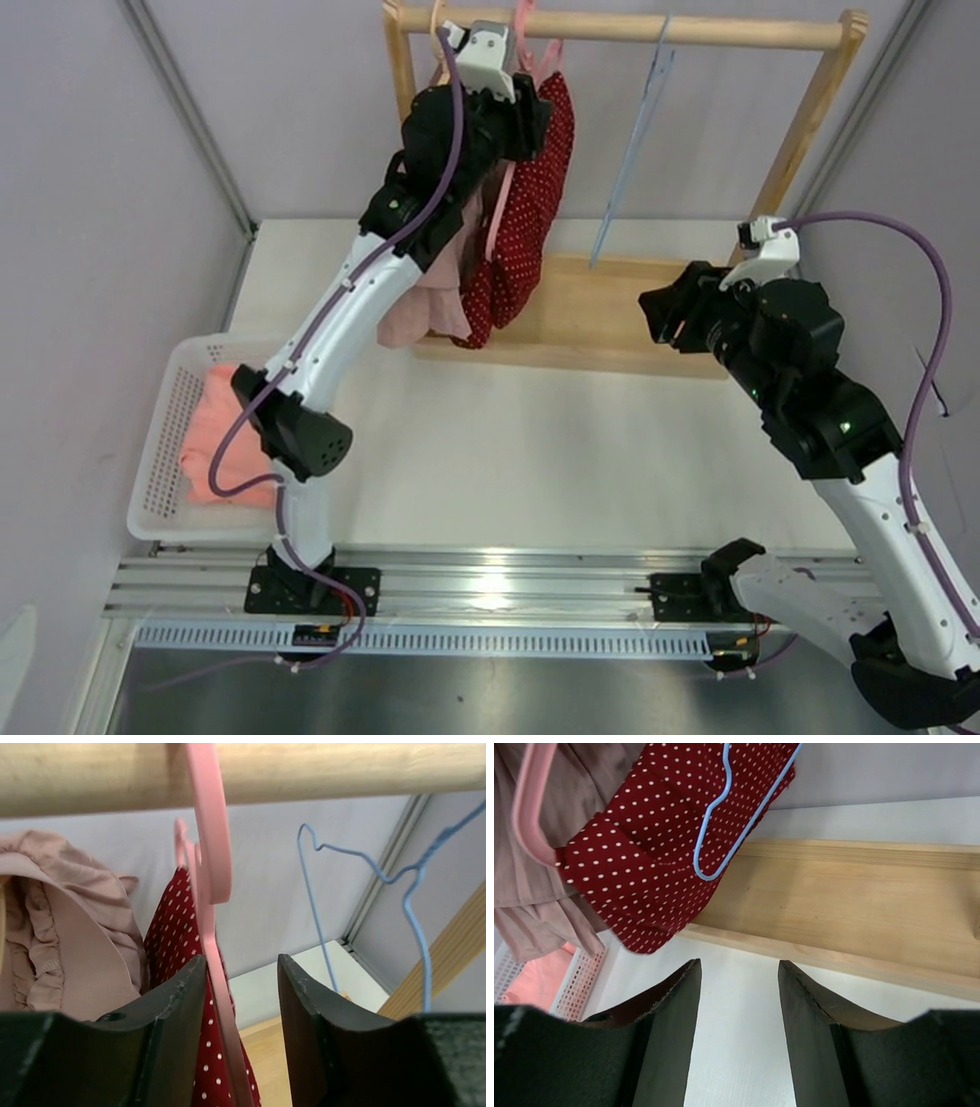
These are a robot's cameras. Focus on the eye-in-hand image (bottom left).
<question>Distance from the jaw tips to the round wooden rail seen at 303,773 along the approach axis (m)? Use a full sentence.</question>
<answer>Along the tool axis, the round wooden rail seen at 303,773 sits beyond the tool tip by 0.031 metres.</answer>
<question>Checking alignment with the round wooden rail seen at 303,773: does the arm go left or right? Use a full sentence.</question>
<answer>For alignment with the round wooden rail seen at 303,773, the direction of travel is right.</answer>
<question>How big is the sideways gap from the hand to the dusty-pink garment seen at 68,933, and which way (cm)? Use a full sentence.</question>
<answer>The left-right offset of the dusty-pink garment seen at 68,933 with respect to the end effector is 10.8 centimetres left.</answer>
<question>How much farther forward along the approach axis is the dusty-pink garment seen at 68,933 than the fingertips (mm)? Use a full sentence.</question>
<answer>Looking down the gripper's axis, the fingertips are behind the dusty-pink garment seen at 68,933 by 32 millimetres.</answer>
